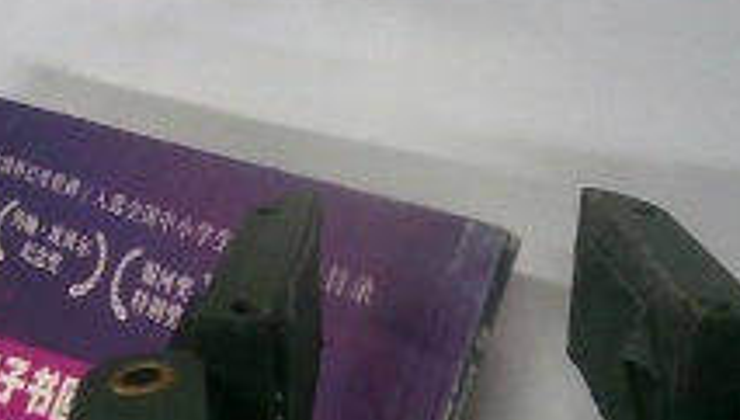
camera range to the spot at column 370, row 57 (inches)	6.2
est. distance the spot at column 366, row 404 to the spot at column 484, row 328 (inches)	1.1
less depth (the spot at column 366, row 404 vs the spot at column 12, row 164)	spot at column 366, row 404
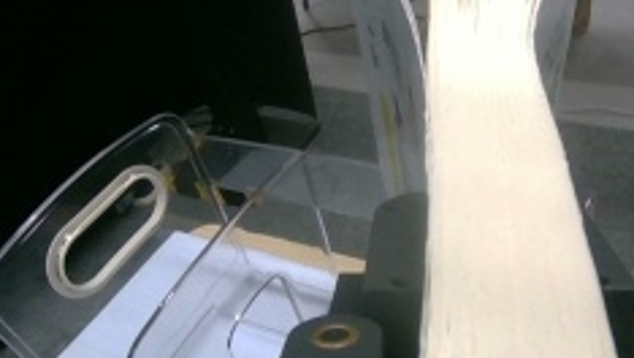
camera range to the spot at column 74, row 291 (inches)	12.1
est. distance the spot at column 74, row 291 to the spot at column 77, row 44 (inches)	44.7
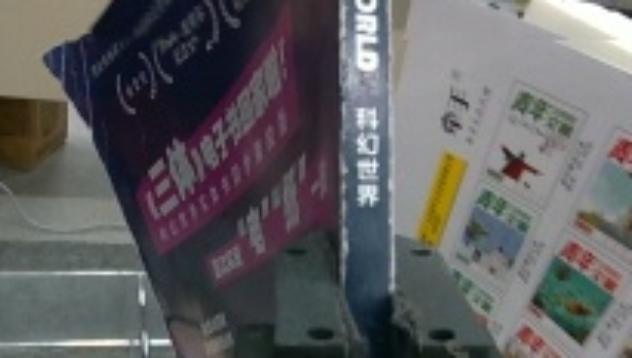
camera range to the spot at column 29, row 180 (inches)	68.3
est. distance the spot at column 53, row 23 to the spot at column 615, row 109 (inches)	53.2
